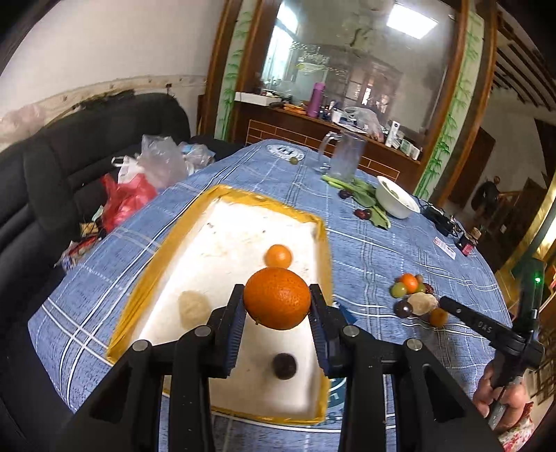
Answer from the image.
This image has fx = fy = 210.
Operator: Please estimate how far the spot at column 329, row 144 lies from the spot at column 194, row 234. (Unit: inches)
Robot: 42.4 in
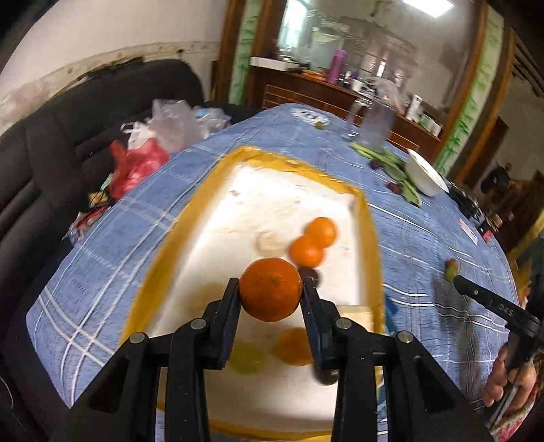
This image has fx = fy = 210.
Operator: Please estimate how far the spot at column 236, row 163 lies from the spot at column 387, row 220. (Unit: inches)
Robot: 9.8 in
